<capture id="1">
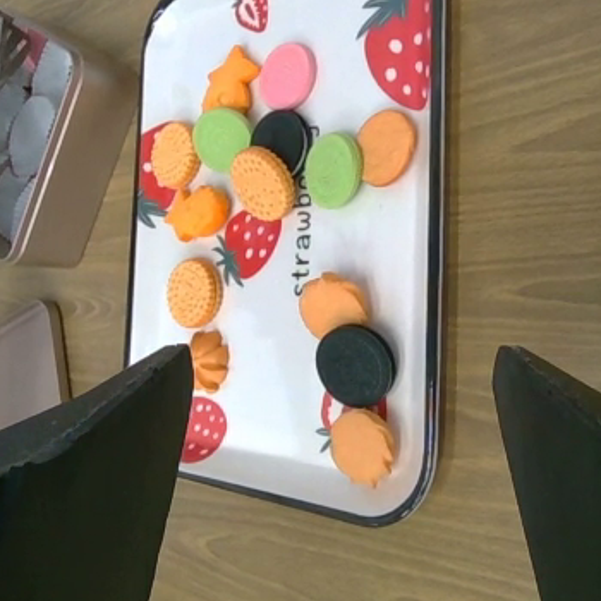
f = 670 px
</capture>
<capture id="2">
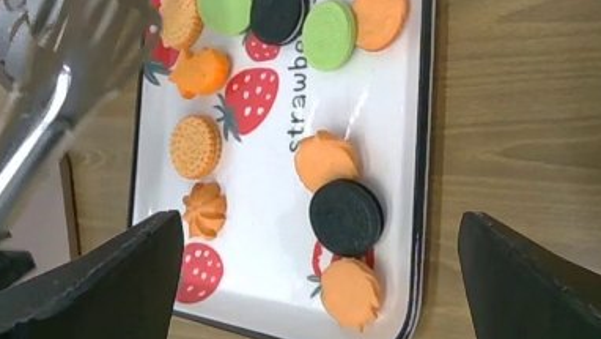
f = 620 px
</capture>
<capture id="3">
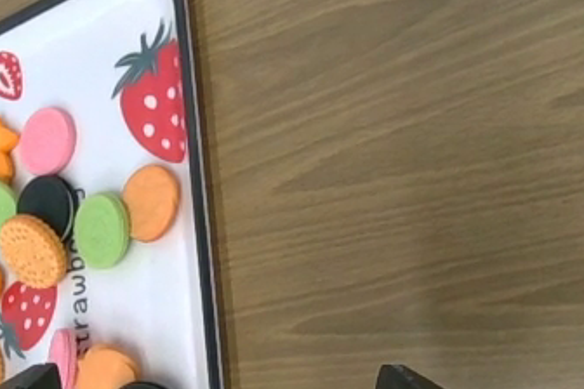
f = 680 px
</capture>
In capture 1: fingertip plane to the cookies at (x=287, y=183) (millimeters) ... 210
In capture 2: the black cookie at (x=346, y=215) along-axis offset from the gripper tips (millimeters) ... 105
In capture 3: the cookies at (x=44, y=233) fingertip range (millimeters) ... 278
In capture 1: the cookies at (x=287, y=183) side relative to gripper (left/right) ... left
